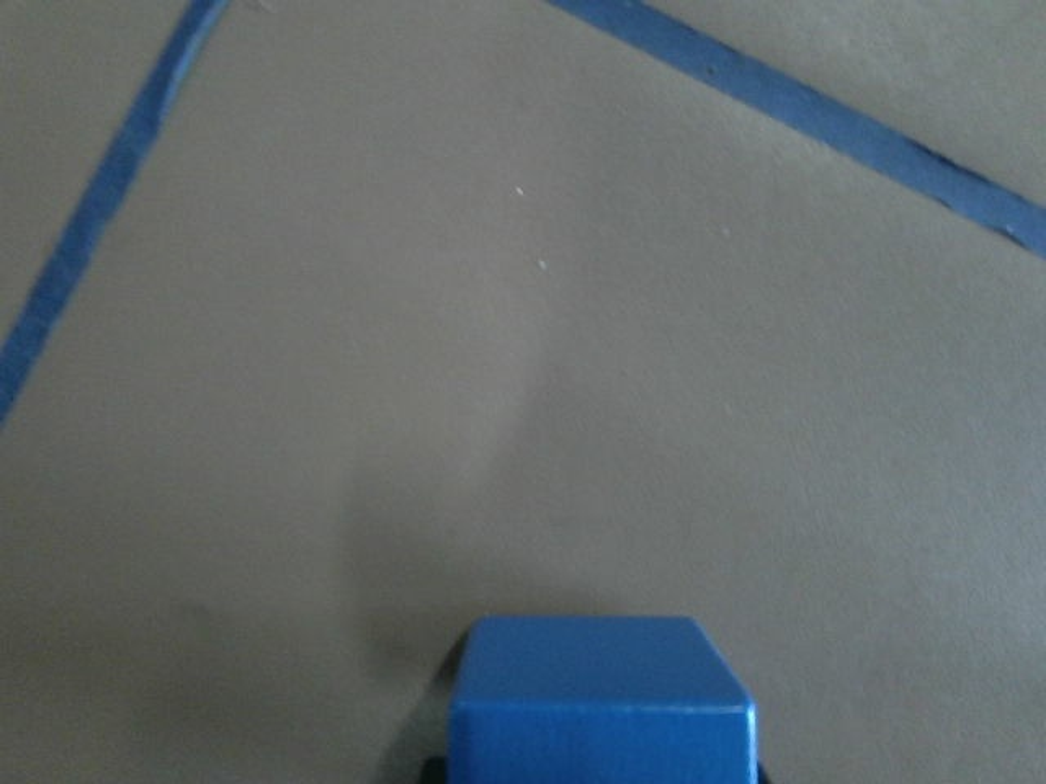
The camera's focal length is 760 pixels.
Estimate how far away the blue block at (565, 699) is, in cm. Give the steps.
Physical size ≈ 4.8 cm
Edges: (453, 699), (750, 699)
Size in the image = 750 - 453 = 297 px
Depth = focal length · physical size / size in the image = 760 · 4.8 / 297 = 12.3 cm
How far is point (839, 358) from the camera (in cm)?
17.4
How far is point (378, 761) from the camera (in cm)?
17.7
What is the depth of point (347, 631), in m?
0.179
